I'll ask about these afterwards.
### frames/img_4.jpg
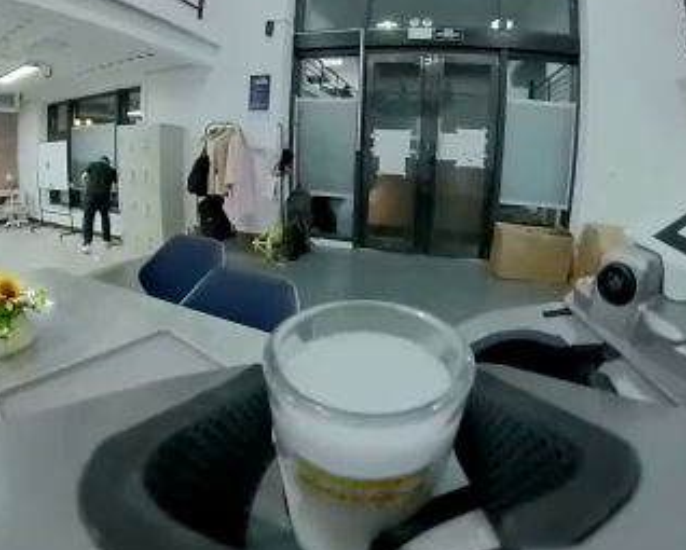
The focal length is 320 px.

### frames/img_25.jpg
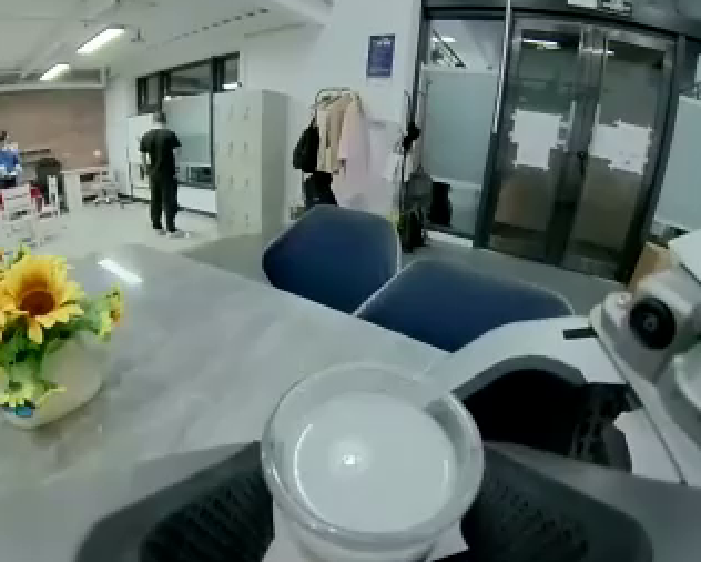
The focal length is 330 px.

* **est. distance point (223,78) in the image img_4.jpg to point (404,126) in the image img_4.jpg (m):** 2.41
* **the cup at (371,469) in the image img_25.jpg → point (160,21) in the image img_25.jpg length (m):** 5.13
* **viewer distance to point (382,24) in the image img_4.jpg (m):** 3.16
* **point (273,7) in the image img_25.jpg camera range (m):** 2.83
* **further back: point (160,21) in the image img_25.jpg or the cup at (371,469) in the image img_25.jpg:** point (160,21) in the image img_25.jpg
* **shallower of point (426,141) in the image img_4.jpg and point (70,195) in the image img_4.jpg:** point (426,141) in the image img_4.jpg
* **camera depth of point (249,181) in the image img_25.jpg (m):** 3.87
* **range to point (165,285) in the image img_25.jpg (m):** 0.61
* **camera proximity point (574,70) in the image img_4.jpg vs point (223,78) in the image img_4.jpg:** point (574,70) in the image img_4.jpg
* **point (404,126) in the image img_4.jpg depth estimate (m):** 3.50
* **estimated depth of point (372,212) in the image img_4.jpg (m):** 3.96
